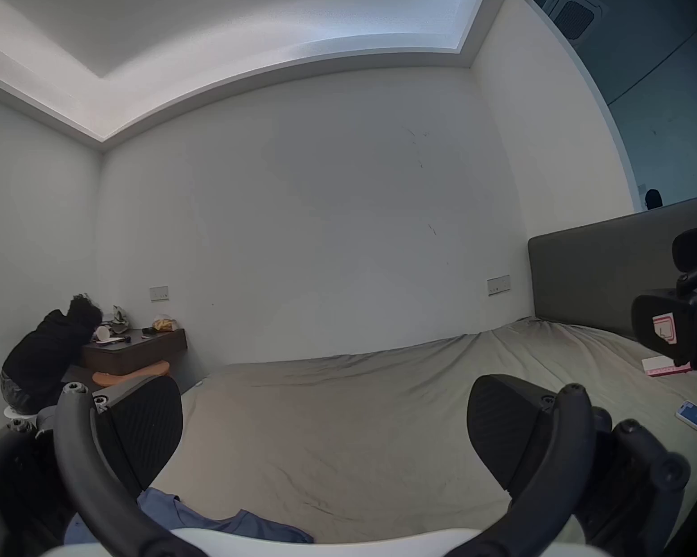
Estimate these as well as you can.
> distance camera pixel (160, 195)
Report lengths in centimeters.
140.0 cm
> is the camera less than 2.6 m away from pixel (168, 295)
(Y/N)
Y
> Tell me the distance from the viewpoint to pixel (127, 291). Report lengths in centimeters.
142.0 cm
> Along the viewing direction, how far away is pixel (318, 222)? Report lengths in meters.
1.411 m
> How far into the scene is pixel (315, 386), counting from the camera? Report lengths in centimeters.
106.2 cm
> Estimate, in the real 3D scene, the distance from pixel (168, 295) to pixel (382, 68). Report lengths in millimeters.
2191 mm
